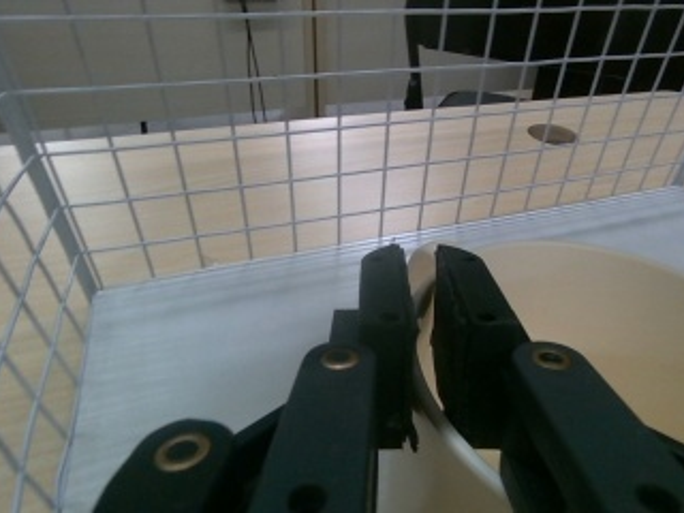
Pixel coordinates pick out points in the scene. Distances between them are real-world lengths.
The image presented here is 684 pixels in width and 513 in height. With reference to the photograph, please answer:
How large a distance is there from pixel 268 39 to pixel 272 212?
1.563 m

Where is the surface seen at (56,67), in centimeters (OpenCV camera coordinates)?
(-95.1, -63.3, 161.2)

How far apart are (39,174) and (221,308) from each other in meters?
0.095

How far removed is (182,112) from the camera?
1760mm

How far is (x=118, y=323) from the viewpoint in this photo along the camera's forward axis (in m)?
0.222

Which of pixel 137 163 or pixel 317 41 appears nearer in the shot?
pixel 137 163

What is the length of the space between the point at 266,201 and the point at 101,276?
114mm

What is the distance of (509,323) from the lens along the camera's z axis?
7.4cm

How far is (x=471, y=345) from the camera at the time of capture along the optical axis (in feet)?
0.246

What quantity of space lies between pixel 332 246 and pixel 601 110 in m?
0.396

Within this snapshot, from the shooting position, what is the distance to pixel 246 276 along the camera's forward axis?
248 mm

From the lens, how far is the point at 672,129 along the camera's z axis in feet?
1.434

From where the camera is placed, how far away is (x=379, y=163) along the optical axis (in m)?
0.376

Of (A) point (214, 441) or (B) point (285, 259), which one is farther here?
(B) point (285, 259)

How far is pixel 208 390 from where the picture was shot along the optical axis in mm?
193

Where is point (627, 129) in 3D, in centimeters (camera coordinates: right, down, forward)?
(28.7, -12.8, 44.5)

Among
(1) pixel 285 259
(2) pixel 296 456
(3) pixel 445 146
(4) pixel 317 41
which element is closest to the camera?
(2) pixel 296 456

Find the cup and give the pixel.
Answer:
[608,321]
